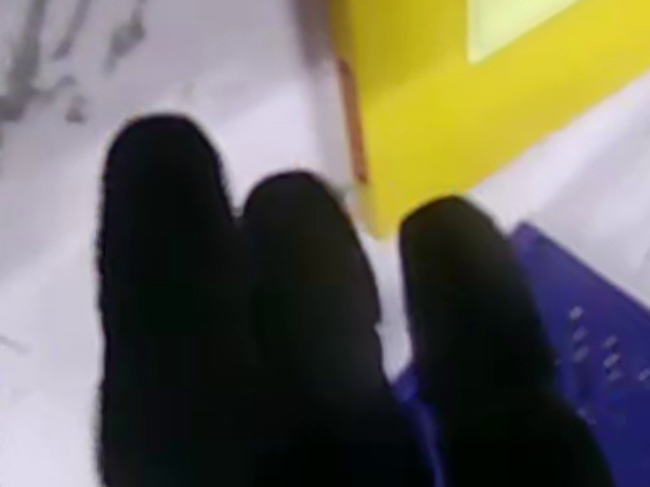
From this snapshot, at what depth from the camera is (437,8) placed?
175mm

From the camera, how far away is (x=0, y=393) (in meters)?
0.172

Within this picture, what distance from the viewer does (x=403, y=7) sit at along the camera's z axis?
0.169 metres

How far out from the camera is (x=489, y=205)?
0.241 m

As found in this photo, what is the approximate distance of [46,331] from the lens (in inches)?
6.69

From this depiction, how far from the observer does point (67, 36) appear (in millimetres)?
139

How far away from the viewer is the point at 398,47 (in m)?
0.175

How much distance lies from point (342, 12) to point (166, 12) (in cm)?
3.4

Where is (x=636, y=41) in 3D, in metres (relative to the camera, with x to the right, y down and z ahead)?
(0.078, -0.050, 0.224)

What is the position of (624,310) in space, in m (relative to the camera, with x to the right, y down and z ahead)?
(0.081, 0.018, 0.238)

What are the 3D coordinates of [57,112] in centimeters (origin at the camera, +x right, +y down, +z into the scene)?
(-4.3, -2.1, 14.5)

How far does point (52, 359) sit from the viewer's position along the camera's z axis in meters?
0.175

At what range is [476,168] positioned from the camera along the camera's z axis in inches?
8.44
